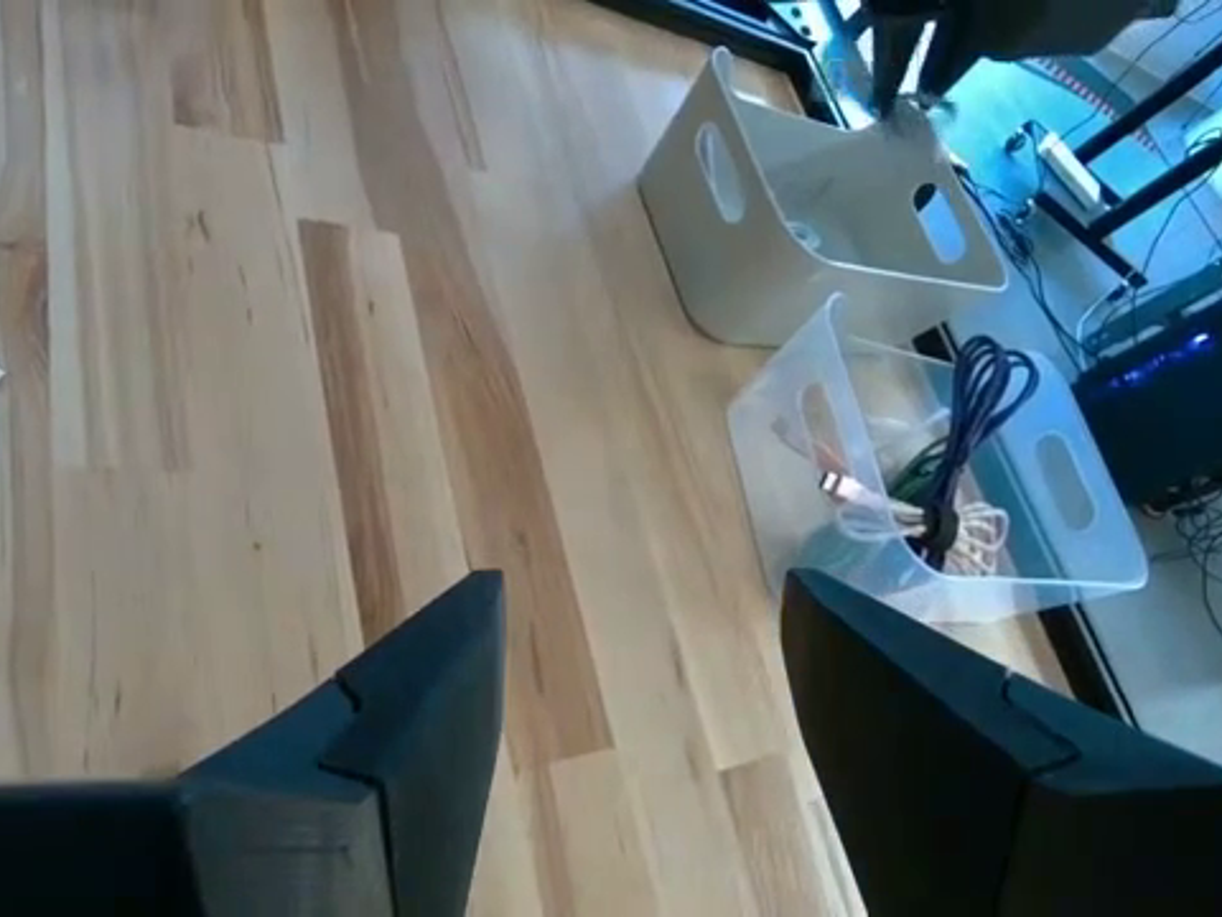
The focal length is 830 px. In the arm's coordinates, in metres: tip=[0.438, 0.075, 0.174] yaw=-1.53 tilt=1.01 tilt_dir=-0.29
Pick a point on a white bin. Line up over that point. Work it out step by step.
White bin: at (849, 396)
Where the gripper would land: (337, 812)
Error right in the picture ≈ 0.172 m
Error up in the picture ≈ 0.165 m
Picture right, in the arm's axes = (cos(yaw), sin(yaw)) = (cos(-1.53), sin(-1.53)) = (0.041, -0.999)
Picture up, in the arm's axes = (-sin(yaw), cos(yaw)) = (0.999, 0.041)
Move = error right · picture right + error up · picture up = 0.172 · (0.041, -0.999) + 0.165 · (0.999, 0.041) = (0.172, -0.165) m
Target = tip + move = (0.438, 0.075) + (0.172, -0.165) = (0.610, -0.090) m
Distance to move = √(0.172² + (-0.165)²) = 0.238 m
Lined up before moving (within 0.02 m)? 0.238 ≥ 0.02, so no
